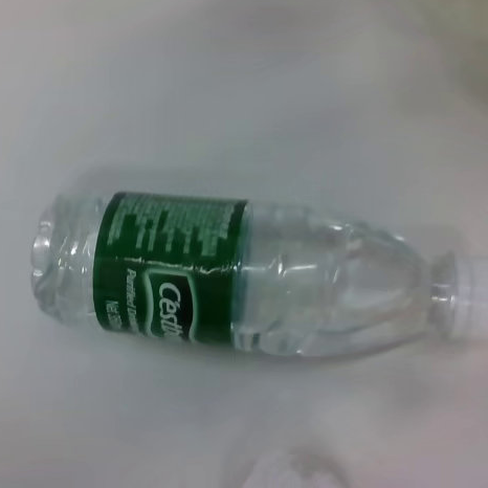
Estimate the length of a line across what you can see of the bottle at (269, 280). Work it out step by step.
Actual size ~ 6.0 cm
Edge pixels: (263, 352), (276, 204)
Size in the image = sqrt((276 - 263)**2 + (352 - 204)**2) = 149 px
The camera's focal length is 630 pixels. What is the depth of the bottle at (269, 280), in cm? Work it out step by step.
Distance from the camera = focal length * actual size / size in the image = 630 * 6.0 / 149 = 25.4 cm
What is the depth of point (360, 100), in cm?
31.2
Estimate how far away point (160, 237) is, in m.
0.24
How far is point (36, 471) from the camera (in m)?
0.27
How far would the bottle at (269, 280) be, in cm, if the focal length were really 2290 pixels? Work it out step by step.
Distance from the camera = focal length * actual size / size in the image = 2290 * 6.0 / 149 = 92.2 cm
